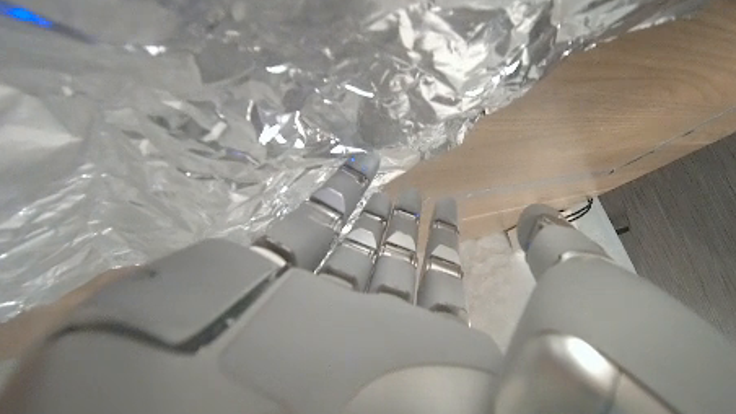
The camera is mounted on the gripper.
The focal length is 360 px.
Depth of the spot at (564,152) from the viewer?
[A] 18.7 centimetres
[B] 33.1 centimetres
[B]
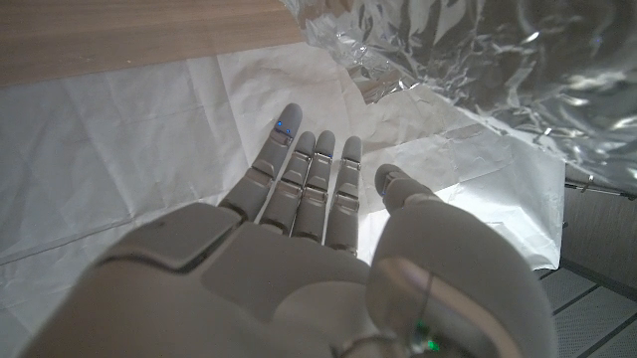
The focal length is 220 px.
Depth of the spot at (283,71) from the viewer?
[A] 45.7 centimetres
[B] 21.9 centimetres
[A]
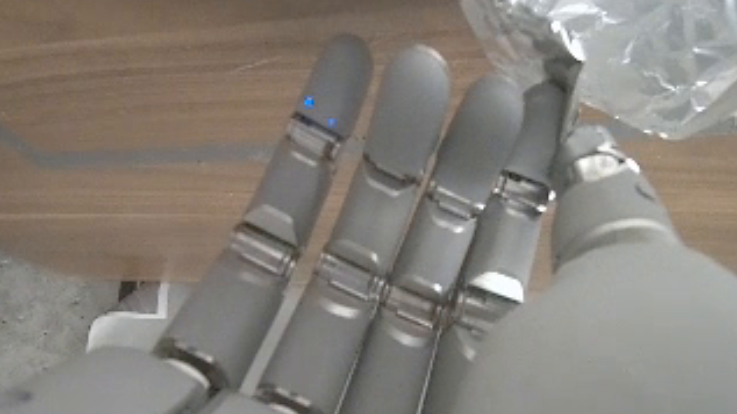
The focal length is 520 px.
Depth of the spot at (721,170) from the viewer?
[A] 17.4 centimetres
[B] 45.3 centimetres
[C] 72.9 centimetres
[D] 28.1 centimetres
[D]
